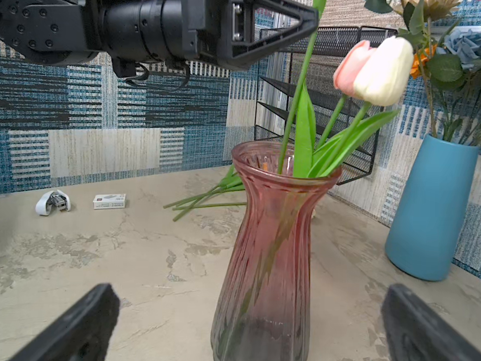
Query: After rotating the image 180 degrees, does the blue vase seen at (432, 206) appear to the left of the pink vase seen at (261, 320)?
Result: yes
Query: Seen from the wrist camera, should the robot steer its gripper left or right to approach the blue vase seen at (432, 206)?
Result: right
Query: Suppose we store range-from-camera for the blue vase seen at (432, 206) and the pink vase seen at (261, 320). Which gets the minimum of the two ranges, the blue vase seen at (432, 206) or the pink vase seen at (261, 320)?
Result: the pink vase
